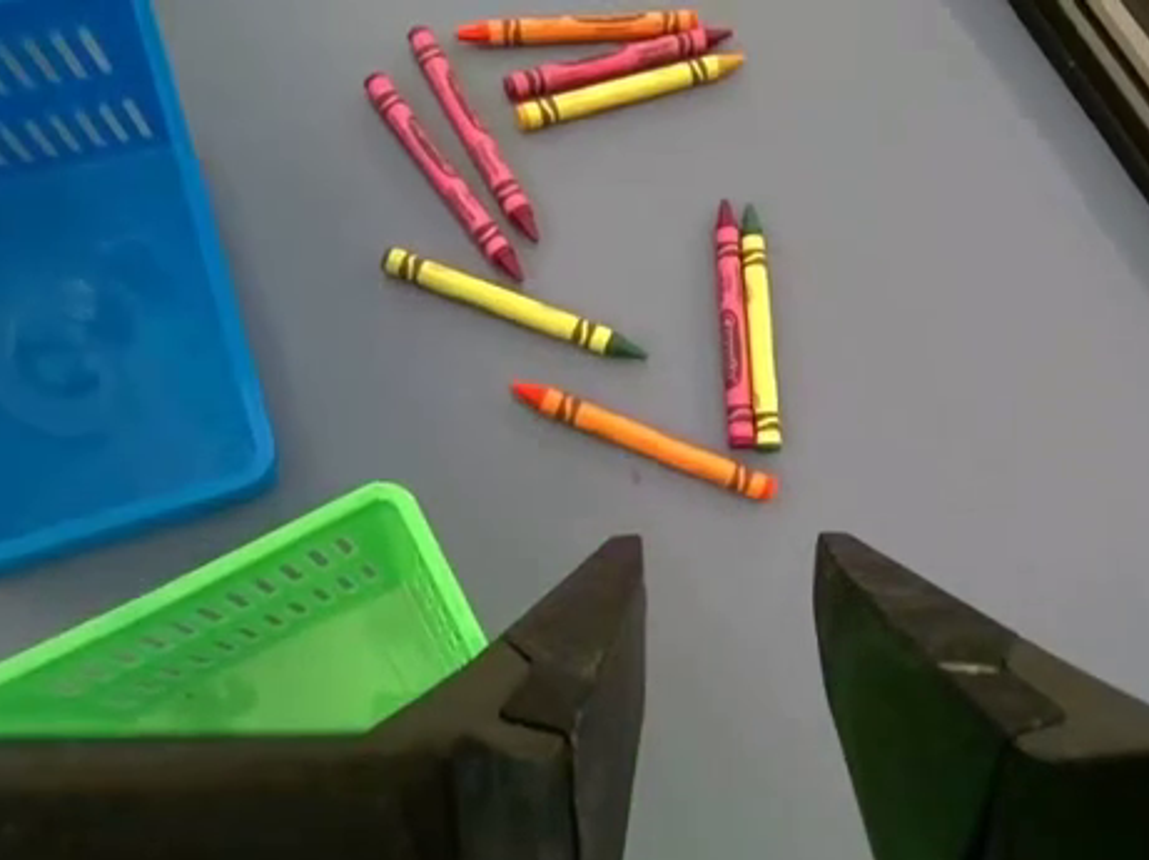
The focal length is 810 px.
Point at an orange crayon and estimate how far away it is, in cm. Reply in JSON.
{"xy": [562, 407], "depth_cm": 25.9}
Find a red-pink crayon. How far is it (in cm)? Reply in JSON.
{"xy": [385, 95], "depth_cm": 27.8}
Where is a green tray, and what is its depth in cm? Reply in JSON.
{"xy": [305, 634], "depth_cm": 23.6}
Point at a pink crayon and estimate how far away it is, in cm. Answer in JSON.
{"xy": [726, 235], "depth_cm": 28.5}
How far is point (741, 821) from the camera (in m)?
0.24
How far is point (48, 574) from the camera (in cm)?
23.0
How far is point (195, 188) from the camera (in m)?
0.21
